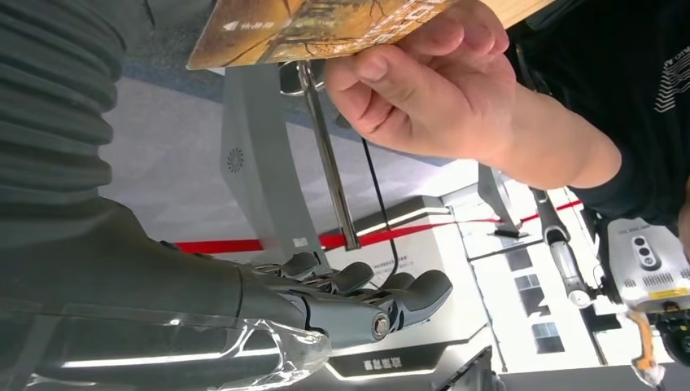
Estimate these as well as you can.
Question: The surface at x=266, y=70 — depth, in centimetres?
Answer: 139.3 centimetres

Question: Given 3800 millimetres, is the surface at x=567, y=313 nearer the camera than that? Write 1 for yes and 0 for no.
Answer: 0

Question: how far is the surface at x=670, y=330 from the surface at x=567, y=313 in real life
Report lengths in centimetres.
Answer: 415.0 centimetres

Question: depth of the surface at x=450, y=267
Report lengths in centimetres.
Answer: 552.0 centimetres

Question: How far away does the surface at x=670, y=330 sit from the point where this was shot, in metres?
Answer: 1.476 metres

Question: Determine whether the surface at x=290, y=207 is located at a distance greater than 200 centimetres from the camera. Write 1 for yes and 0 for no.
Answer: 0

